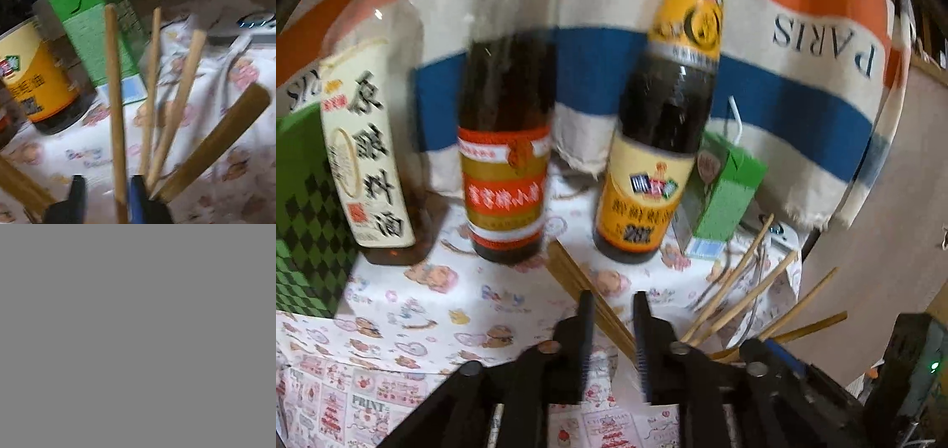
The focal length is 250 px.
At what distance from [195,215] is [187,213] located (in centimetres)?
1.1

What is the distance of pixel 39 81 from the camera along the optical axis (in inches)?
7.83

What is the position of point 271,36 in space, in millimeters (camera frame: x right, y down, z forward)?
(107, -59, 174)

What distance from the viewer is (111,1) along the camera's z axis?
0.18 metres

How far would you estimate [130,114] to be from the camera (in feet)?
0.66

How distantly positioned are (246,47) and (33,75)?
0.17m

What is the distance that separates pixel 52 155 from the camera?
212 mm

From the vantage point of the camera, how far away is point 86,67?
198 mm

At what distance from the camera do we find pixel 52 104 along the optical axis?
210mm

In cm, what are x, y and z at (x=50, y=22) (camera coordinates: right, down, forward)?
(-8.8, -9.3, 23.6)

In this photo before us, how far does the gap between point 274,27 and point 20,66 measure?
21.0 cm

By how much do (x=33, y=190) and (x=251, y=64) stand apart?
0.20 metres

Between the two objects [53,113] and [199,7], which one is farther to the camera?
[199,7]

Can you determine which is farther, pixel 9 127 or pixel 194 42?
pixel 9 127

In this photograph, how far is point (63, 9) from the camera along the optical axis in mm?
173

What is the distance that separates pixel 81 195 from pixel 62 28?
190 mm

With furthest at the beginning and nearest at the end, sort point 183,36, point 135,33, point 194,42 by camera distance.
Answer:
point 183,36 → point 135,33 → point 194,42

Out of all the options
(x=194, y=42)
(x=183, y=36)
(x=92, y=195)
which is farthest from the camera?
(x=183, y=36)

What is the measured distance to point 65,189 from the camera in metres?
0.23

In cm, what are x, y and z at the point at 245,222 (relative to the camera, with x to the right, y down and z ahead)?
(10.8, 10.7, 21.7)

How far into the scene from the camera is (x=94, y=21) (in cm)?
17.4

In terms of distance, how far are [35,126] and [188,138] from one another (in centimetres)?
14.0
